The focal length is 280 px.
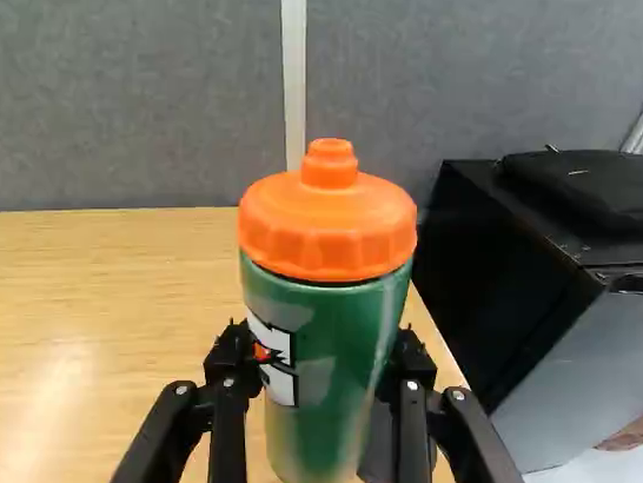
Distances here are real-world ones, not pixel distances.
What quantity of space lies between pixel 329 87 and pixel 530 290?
51.0cm

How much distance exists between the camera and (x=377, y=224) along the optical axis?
9.1 cm

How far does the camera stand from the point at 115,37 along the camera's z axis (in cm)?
49.5

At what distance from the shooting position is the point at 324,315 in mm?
95

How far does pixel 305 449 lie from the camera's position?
0.457 ft

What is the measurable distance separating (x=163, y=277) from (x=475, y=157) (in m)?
0.726

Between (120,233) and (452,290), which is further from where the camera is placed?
(452,290)

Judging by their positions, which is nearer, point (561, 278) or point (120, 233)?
point (561, 278)

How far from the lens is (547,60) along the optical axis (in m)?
0.604

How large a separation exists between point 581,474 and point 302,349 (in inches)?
49.74

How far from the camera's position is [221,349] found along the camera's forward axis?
0.416ft

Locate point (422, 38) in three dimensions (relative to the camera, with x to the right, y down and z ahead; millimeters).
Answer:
(189, -379, 557)

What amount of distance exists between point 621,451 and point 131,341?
1.452 m

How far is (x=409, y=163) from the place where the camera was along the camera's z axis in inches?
27.12

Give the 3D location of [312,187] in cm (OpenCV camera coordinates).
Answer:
(-0.3, -1.9, 10.3)

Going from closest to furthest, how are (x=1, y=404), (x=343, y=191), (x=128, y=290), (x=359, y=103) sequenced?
(x=343, y=191), (x=1, y=404), (x=128, y=290), (x=359, y=103)

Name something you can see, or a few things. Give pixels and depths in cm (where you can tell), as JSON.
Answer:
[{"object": "table", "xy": [73, 324], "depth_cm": 36.7}, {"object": "round cable cover", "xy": [375, 462]}, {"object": "green bottle", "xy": [338, 338], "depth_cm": 9.8}, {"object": "black fridge", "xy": [509, 277], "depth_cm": 46.7}, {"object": "orange cap", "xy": [327, 225], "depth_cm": 8.8}]

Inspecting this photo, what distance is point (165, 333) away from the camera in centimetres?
36.5
